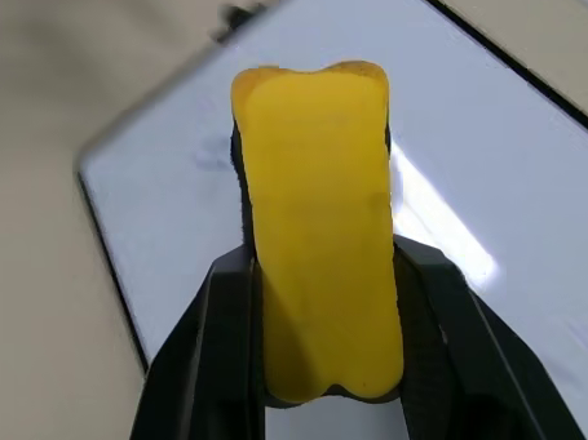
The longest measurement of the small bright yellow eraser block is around 54 millimeters.
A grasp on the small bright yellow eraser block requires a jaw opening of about 23 millimeters.
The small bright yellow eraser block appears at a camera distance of 88 millimeters.
